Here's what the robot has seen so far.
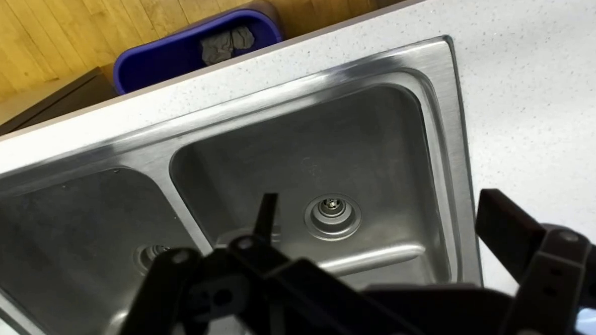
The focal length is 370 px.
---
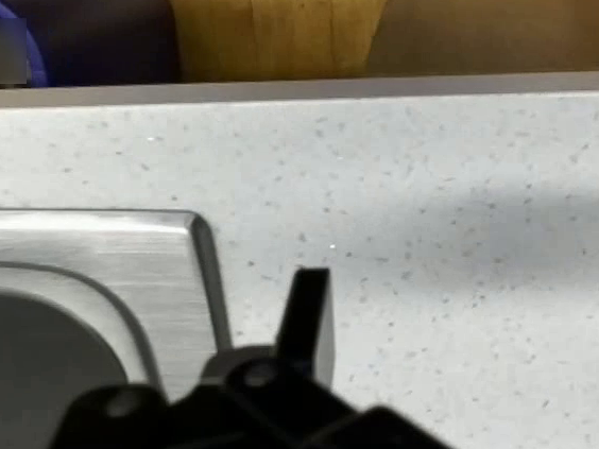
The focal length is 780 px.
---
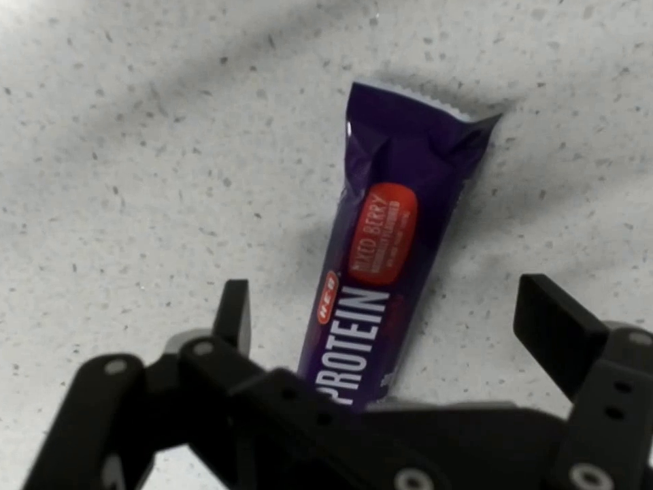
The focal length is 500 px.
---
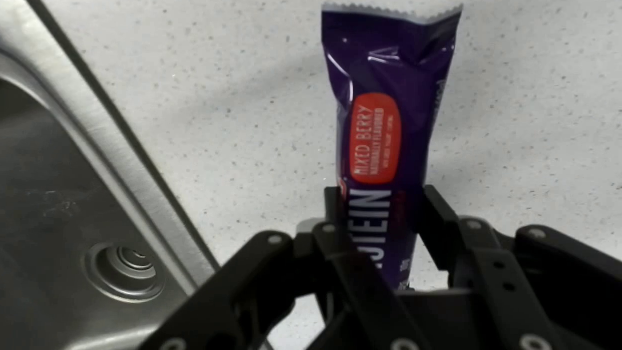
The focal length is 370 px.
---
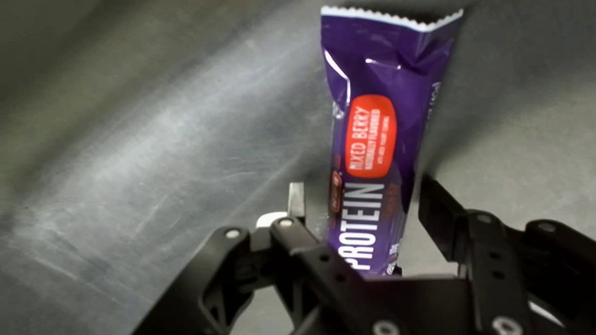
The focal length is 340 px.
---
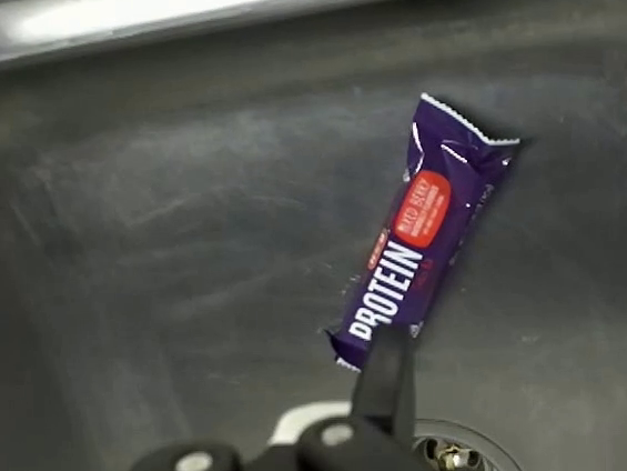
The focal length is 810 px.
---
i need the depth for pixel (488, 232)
38.4 cm
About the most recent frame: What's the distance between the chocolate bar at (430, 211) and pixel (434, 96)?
5.3 cm
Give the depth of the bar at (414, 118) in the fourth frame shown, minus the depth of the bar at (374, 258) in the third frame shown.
-3.9 cm
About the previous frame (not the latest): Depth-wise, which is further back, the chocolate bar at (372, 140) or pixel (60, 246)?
Pixel (60, 246)
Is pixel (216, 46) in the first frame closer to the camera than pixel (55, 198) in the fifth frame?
Nope
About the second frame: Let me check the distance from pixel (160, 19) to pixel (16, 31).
44.8 cm
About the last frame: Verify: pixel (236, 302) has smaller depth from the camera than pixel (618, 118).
Nope
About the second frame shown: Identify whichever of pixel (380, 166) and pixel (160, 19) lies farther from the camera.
Pixel (160, 19)
